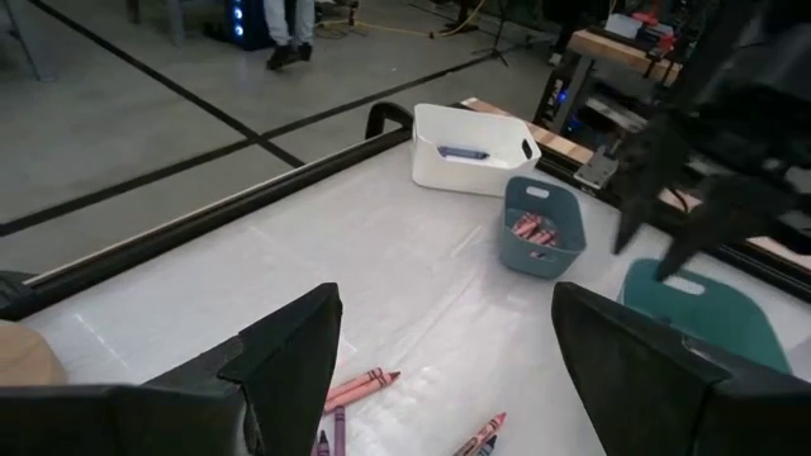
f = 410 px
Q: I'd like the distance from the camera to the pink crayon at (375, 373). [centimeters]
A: 39.4 cm.
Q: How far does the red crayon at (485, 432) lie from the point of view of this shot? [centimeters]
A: 36.9 cm.
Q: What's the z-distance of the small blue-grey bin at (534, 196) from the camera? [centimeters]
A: 65.2 cm.
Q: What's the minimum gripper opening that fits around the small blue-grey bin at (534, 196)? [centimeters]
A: 12.8 cm.
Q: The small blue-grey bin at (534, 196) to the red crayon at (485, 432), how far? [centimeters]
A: 39.0 cm.
